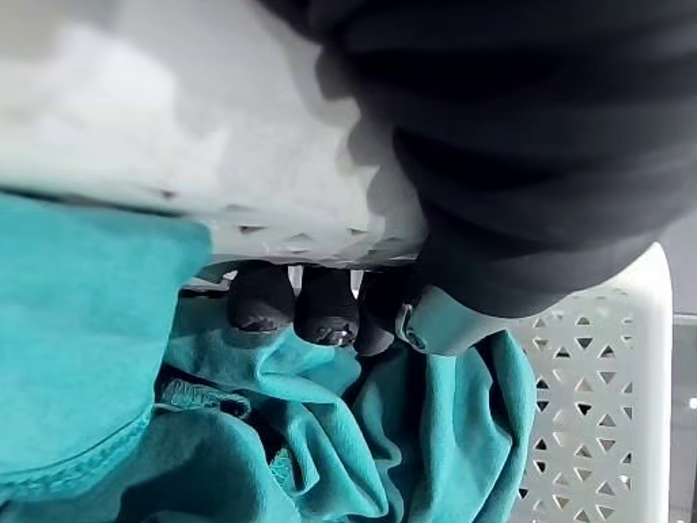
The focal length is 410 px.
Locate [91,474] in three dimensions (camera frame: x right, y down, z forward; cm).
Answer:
(-5.0, 4.2, 7.7)

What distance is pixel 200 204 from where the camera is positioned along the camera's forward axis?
2.48 inches

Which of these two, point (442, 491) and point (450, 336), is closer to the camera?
point (450, 336)

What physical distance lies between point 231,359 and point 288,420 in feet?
0.11

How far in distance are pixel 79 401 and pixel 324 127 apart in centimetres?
6.0

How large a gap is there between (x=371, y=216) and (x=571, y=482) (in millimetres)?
171

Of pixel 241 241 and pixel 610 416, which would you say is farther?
pixel 610 416

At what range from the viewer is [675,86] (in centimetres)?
4.3

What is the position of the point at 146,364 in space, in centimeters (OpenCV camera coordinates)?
(-3.6, 1.9, 7.2)

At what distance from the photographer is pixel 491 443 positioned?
0.470 ft

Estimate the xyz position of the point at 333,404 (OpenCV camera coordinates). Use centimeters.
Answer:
(-0.5, 4.7, 13.3)

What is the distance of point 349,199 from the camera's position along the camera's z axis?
72mm

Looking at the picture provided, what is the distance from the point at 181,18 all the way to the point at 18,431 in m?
0.06

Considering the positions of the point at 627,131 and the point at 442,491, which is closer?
the point at 627,131

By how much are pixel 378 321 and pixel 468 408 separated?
2.33 inches

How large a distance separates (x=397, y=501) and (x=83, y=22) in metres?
0.15

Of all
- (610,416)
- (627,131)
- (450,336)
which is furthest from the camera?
(610,416)

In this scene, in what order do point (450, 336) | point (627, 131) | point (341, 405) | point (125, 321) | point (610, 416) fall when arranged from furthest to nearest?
point (610, 416)
point (341, 405)
point (450, 336)
point (125, 321)
point (627, 131)

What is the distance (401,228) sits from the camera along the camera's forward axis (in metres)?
0.08

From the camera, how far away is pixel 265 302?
0.290 feet

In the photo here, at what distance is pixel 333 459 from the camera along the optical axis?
0.13 m

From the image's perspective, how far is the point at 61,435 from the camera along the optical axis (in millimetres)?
68

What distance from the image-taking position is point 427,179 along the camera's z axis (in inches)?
2.52
